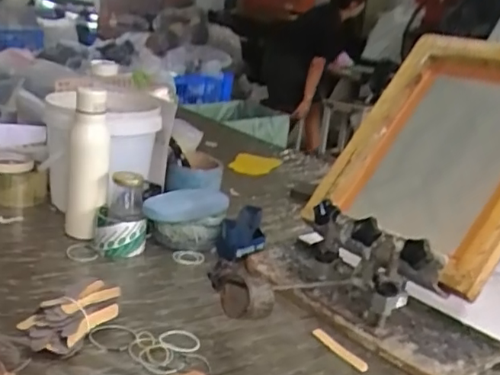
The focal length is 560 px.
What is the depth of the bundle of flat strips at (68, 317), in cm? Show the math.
Edges: (34, 351), (116, 286)
Physical span ≈ 12.1 cm
Span in pixels = √((116 − 34)² + (351 − 286)²) = 105 px
Distance from the camera = focal length × physical span / span in pixels = 560 × 12.1 / 105 = 64.5 cm
